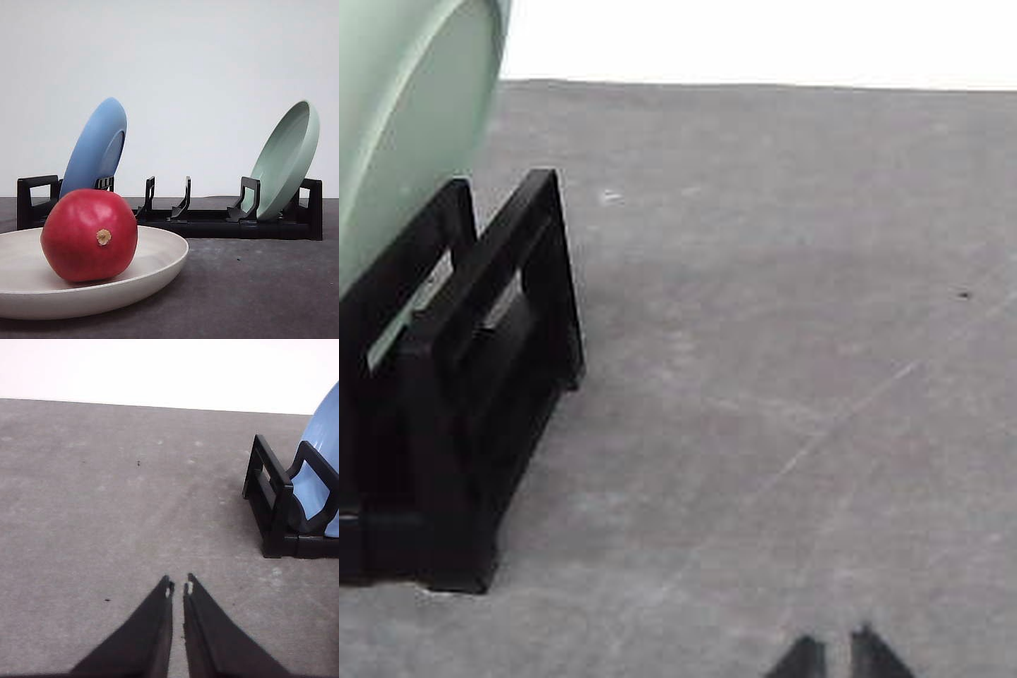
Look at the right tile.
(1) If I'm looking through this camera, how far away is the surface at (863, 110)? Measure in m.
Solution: 0.650
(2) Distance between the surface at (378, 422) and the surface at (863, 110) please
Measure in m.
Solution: 0.425
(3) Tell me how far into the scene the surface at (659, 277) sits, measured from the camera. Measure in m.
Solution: 0.470
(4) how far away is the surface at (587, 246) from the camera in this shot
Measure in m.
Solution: 0.501
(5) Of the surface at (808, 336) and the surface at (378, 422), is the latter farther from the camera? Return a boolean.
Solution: false
